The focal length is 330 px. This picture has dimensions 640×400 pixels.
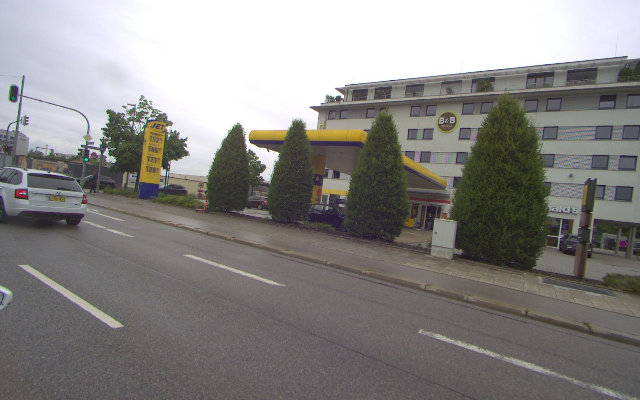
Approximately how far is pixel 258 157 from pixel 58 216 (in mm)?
34727

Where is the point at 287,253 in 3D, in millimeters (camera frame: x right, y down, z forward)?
(-1039, 1312, 10061)

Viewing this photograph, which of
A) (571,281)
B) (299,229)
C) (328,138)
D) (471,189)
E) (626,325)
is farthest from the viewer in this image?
(328,138)

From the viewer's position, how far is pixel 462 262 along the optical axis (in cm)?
1159

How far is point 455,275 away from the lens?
30.6 feet

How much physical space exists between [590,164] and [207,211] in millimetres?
34638

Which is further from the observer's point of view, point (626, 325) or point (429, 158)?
point (429, 158)

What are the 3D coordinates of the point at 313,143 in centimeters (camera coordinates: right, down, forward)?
(-46, -375, 1971)

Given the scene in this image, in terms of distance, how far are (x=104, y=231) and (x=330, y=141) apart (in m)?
12.4

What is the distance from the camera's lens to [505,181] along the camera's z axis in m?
11.5

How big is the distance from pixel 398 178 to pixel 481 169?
3420mm

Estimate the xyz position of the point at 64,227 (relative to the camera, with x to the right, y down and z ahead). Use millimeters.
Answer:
(-6976, 495, 8925)

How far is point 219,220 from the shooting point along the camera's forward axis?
1617 cm

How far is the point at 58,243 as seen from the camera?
7.13 meters

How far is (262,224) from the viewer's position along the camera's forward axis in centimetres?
1645

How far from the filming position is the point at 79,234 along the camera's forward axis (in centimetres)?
843

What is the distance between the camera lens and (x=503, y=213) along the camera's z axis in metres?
11.3

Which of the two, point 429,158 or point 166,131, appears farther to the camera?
point 429,158

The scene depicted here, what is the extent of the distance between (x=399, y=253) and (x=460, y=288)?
4204mm

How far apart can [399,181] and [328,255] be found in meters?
5.90

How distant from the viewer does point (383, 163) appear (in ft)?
47.1

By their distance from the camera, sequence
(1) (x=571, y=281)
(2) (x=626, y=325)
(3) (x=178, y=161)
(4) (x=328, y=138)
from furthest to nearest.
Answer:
1. (3) (x=178, y=161)
2. (4) (x=328, y=138)
3. (1) (x=571, y=281)
4. (2) (x=626, y=325)

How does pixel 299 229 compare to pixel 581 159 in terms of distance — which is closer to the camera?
pixel 299 229
